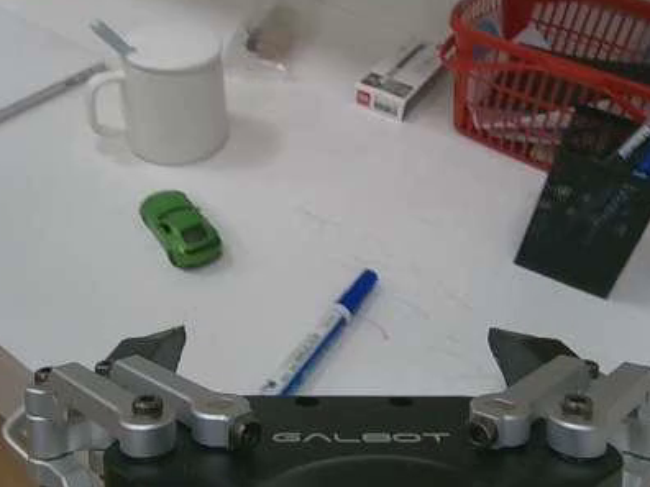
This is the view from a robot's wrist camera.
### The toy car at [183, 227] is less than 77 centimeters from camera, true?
yes

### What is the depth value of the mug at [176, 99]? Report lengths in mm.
approximately 510 millimeters

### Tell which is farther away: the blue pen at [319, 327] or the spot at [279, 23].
the spot at [279, 23]

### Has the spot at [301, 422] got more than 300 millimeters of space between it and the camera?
no

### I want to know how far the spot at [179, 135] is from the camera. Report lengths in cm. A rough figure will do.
approximately 53 centimeters

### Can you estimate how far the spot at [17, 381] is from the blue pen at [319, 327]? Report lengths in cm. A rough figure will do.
approximately 21 centimeters

